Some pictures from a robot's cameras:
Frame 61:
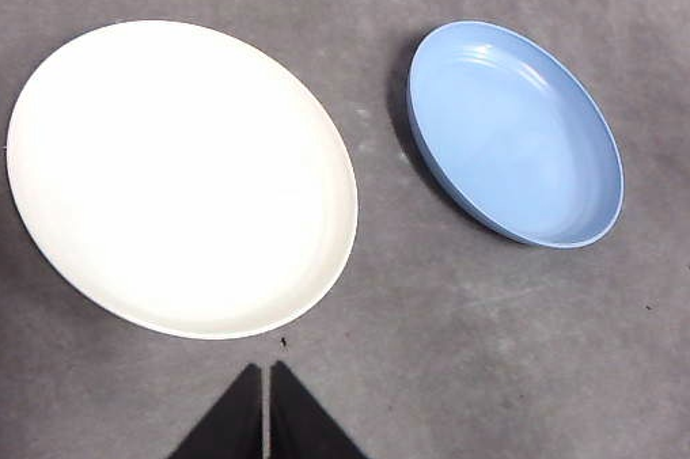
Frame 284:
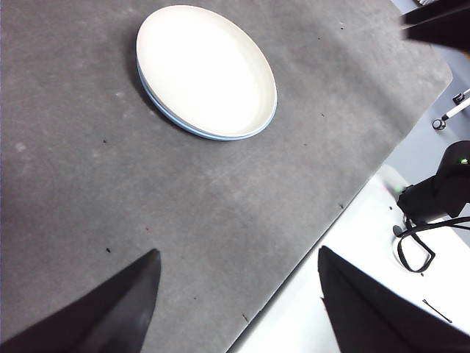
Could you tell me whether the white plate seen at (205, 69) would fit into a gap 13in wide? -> yes
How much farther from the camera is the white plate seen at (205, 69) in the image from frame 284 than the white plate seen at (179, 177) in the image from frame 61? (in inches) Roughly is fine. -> 5
